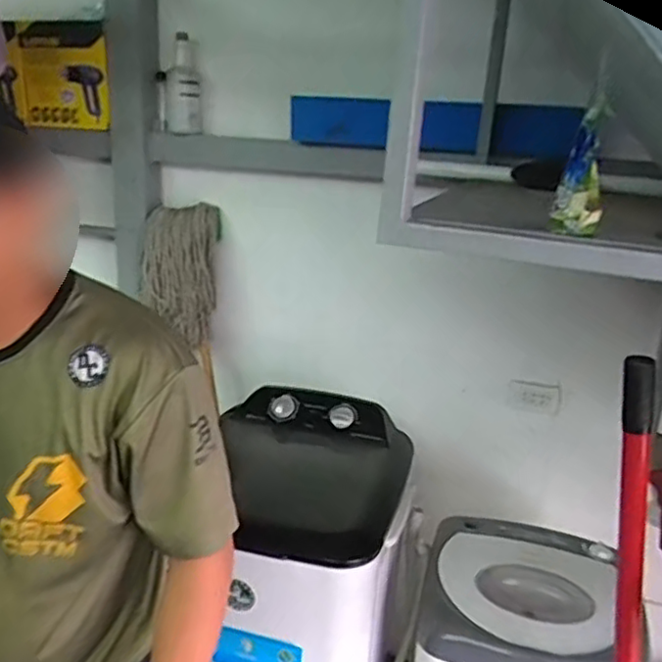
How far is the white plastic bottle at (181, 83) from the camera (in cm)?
172.2
